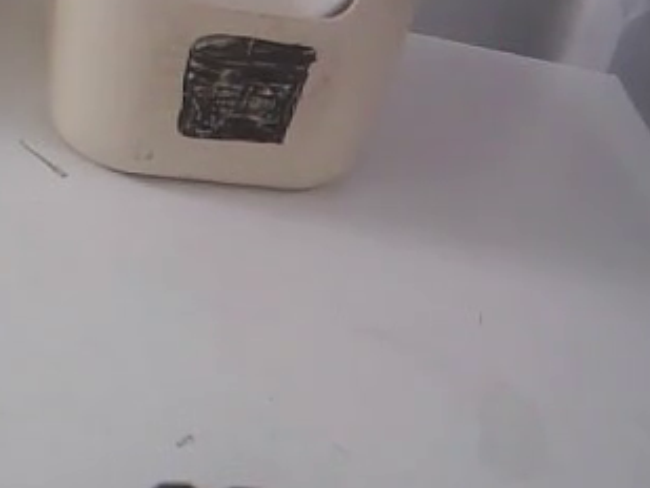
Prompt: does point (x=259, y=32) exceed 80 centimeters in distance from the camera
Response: No

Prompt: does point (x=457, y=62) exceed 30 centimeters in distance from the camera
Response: Yes

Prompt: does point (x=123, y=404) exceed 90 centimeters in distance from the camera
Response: No

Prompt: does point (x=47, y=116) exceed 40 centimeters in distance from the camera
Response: Yes

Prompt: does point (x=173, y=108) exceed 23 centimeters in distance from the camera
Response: Yes

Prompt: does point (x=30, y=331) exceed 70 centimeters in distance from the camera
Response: No

